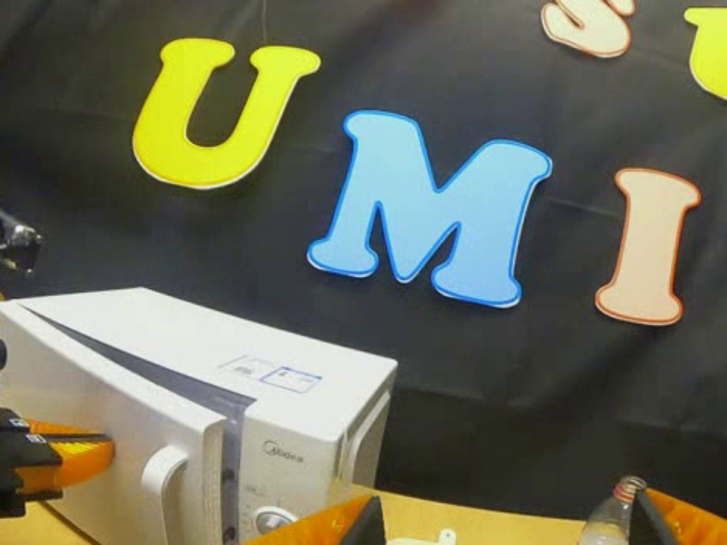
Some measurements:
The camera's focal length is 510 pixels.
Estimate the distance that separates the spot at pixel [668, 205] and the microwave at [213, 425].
Roughly 76.4 centimeters.
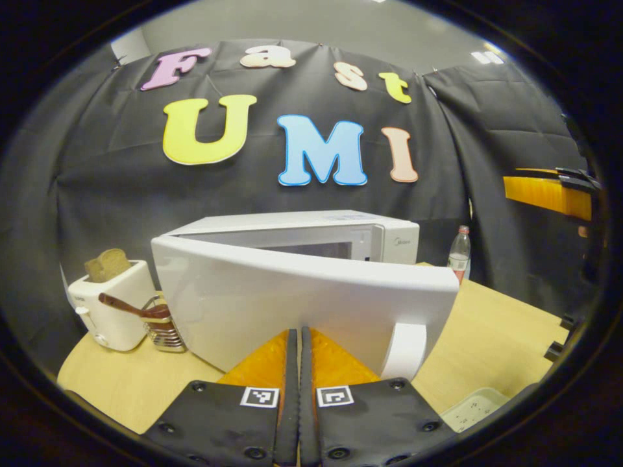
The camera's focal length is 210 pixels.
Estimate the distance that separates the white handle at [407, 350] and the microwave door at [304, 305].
Roughly 8.2 centimeters.
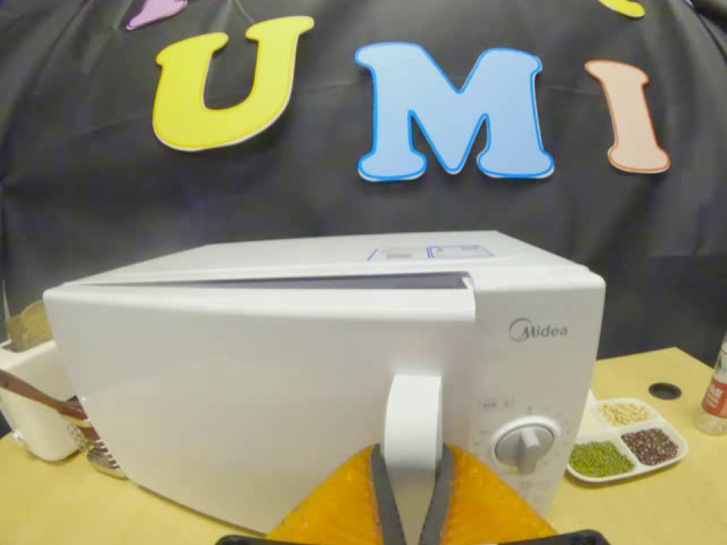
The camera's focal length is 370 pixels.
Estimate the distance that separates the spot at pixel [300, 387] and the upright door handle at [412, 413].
Roughly 6.1 centimeters.
